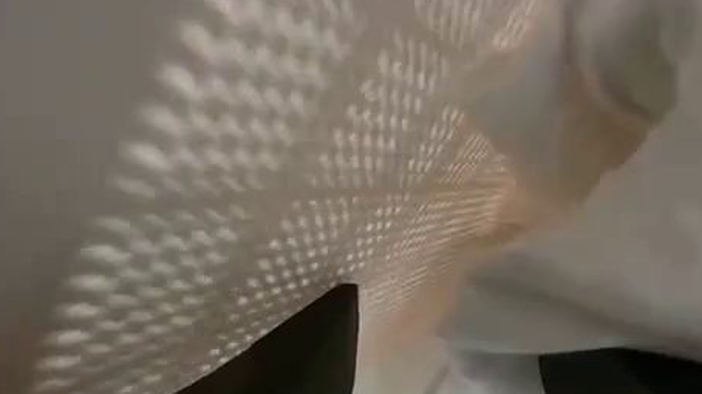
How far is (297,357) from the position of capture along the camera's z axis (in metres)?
0.071

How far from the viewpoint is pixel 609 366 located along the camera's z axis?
6.8 centimetres

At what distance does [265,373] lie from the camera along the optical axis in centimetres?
6.7

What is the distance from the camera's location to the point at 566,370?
0.082 meters

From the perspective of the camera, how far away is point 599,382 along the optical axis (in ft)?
0.233

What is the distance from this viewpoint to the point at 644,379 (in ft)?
0.199

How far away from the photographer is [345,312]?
0.293 feet

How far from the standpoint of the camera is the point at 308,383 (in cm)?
6.9
